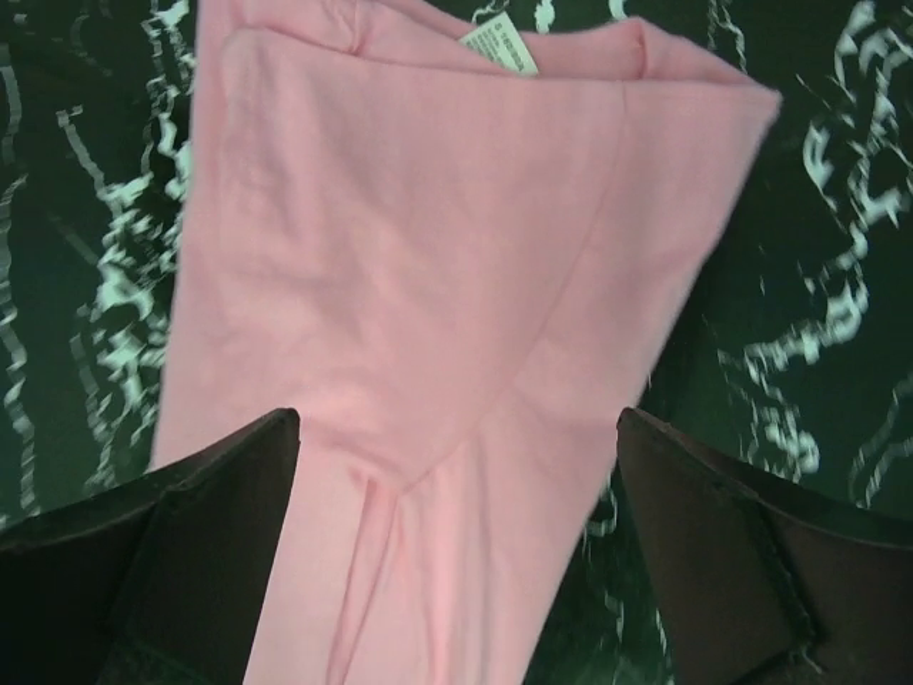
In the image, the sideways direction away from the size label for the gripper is left.
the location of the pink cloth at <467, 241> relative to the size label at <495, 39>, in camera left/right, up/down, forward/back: 0.5 inches left, 3.4 inches down and 0.5 inches forward
